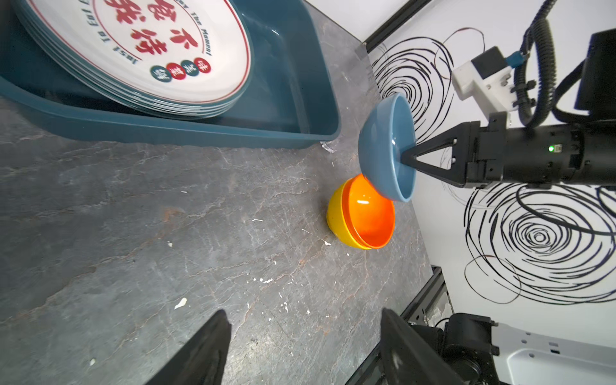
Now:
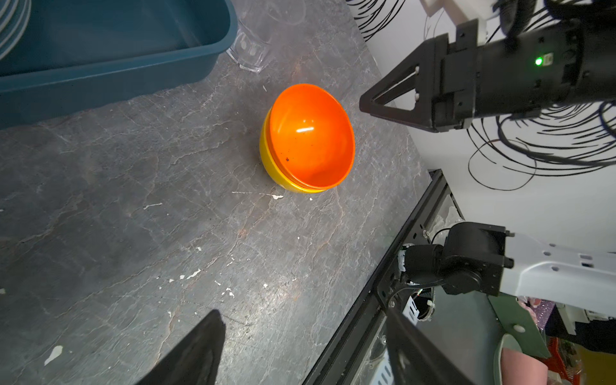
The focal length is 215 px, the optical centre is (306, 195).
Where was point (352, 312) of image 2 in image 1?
[363, 367]
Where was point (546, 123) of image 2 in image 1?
[529, 254]
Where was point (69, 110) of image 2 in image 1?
[241, 146]
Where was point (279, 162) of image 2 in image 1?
[348, 215]
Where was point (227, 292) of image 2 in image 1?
[284, 305]
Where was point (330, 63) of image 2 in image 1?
hidden
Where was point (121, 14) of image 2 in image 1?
[271, 99]
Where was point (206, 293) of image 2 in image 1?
[272, 299]
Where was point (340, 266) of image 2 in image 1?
[360, 320]
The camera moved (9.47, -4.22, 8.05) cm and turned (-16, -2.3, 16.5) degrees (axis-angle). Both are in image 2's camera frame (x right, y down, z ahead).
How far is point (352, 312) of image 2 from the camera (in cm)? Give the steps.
Same point in image 1: (363, 367)
Lens distortion: small, but non-square pixels can throw off triangulation
Depth by eye ≈ 31.3 cm
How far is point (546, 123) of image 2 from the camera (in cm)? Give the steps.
Same point in image 1: (529, 254)
Lens distortion: small
Corrected for the turn = (529, 254) rotated by (16, 2.3, -16.5) degrees = (548, 125)
Disparity in x = 548 - 546 = 2 px, too small to triangulate
Depth by eye ≈ 41.9 cm
